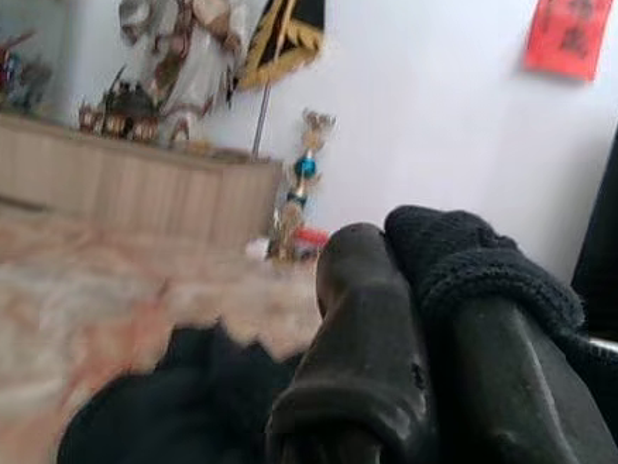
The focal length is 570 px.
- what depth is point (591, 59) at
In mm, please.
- 1522mm
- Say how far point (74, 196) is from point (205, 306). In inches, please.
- 24.0in
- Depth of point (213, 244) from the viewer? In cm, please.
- 106.1cm
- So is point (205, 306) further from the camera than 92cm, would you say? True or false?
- False
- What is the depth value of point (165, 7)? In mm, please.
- 1404mm
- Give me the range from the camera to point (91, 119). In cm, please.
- 119.9cm
